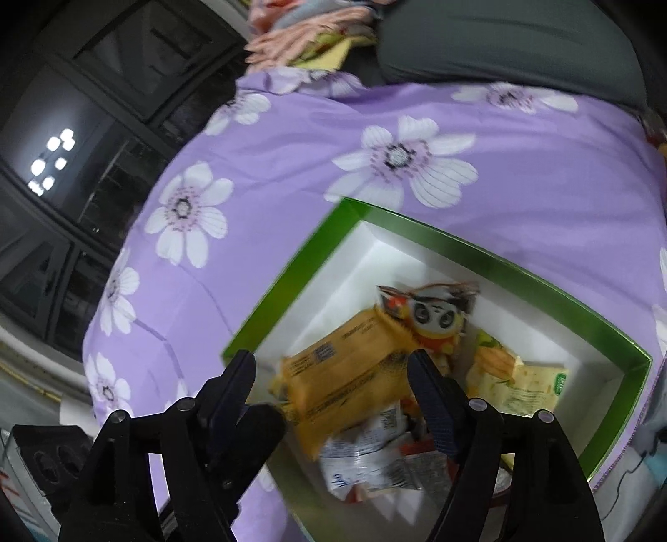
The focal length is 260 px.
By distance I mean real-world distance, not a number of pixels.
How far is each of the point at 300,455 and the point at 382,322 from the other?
12.9 centimetres

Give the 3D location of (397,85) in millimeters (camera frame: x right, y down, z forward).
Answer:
(150, -456, 445)

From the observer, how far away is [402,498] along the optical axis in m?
0.14

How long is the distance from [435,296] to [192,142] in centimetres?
65.9

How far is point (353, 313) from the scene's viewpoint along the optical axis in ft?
0.84

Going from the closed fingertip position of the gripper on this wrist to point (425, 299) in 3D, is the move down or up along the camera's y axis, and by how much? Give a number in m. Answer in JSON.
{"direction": "up", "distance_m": 0.026}

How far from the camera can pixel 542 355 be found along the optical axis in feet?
0.43

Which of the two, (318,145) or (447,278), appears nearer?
(447,278)

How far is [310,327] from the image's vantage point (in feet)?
0.92

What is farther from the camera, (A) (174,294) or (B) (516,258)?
(A) (174,294)

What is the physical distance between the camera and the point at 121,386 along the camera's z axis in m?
0.50

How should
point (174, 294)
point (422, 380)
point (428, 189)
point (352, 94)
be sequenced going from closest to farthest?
1. point (422, 380)
2. point (428, 189)
3. point (352, 94)
4. point (174, 294)

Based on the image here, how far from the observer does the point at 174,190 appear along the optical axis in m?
0.50

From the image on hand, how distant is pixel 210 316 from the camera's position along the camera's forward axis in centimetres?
42.9

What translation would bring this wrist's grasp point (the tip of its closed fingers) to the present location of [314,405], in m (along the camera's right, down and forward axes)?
(-0.012, 0.039, 0.019)

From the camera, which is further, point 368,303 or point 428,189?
point 428,189

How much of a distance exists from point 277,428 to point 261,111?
60.5 centimetres

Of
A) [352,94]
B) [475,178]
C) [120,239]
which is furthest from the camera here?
[120,239]

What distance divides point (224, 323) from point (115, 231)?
3.480 ft

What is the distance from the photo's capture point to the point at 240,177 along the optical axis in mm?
498

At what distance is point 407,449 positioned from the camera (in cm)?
12.8

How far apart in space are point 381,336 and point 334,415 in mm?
59

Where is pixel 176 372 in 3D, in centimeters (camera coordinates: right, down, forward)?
(-31.4, 17.8, 43.1)

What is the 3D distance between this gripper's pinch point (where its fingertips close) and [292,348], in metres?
0.16

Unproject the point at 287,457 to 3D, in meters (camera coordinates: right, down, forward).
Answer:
(-0.035, 0.134, 0.166)

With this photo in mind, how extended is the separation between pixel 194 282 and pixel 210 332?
0.516 feet

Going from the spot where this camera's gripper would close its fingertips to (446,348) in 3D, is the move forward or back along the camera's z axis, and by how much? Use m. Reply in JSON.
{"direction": "forward", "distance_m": 0.024}
